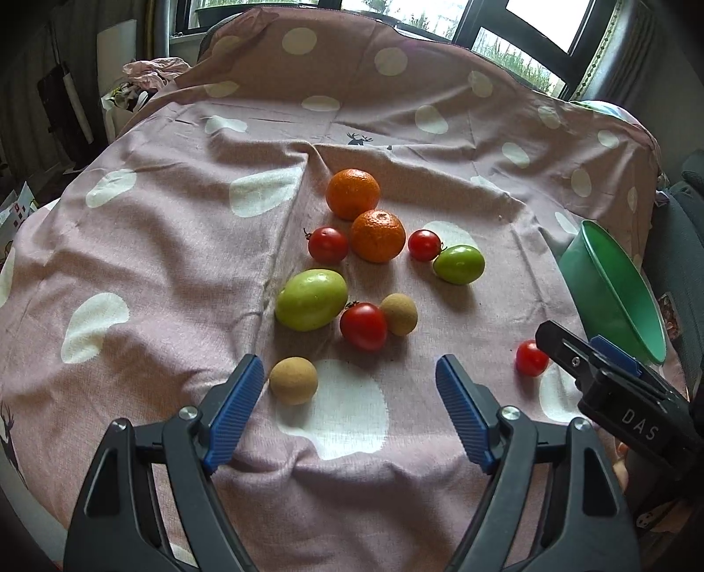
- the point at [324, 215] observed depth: 23.8 cm
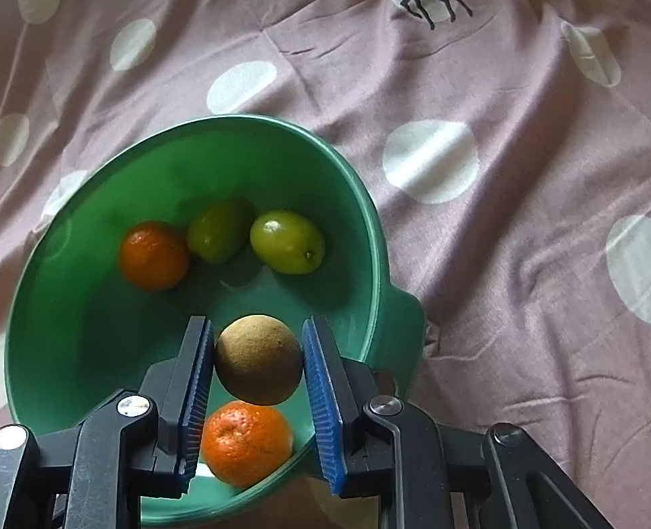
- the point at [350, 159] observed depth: 27.0 cm
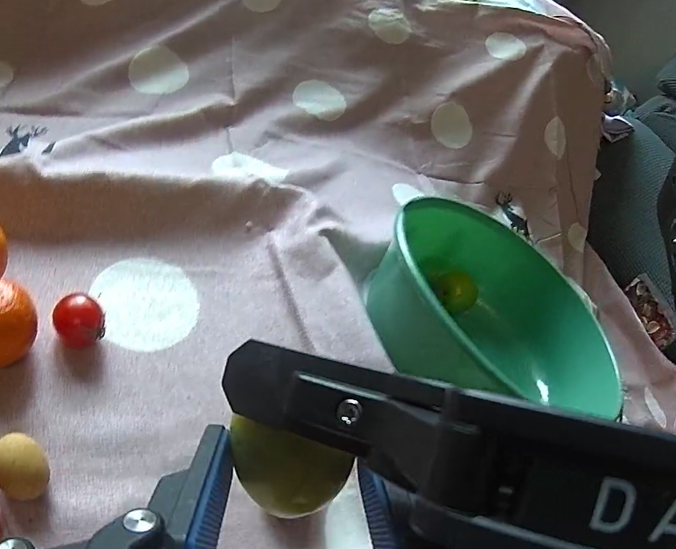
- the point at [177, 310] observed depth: 24.6 cm
